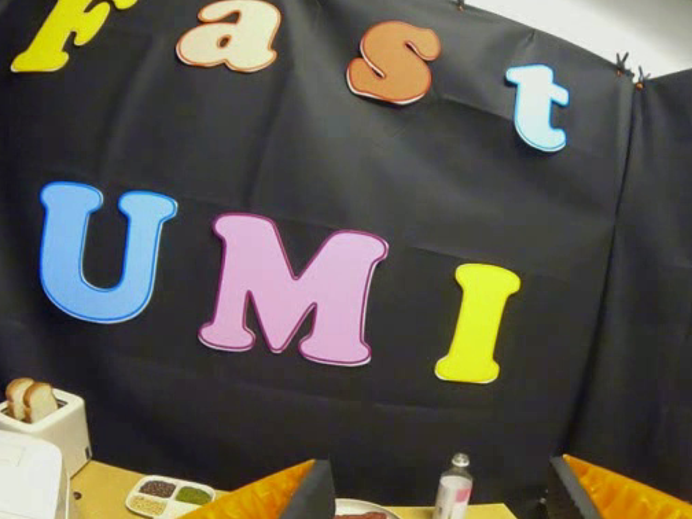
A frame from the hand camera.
Work out how far point 424,65 is from the camera's viewpoint. I need it in m.
0.932 metres

which one closer to camera, point 637,170 or point 656,411?
Point 656,411

Tell me how far into the scene point 247,372 sits, measured from the camera. I need it in m.
0.864 metres

Estimate the distance from the camera to point 536,235. I need it in m.
0.954 metres

What depth would a depth sensor at the camera report for point 446,37? I need it in m.
0.948 metres

how about point 164,320, is it farther than 1.7 metres from the camera
No

Report the point-to-point distance between point 637,170 and point 536,235. I need it in m.
0.404 metres

